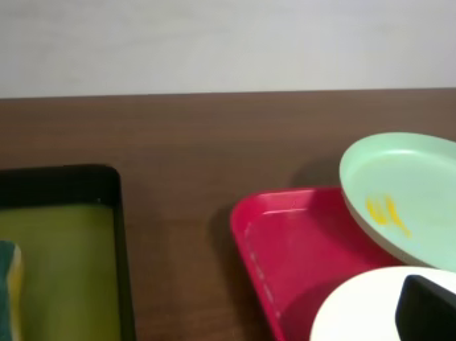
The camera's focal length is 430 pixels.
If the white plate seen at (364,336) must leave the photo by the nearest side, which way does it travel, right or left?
right
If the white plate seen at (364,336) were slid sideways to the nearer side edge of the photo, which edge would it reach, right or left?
right
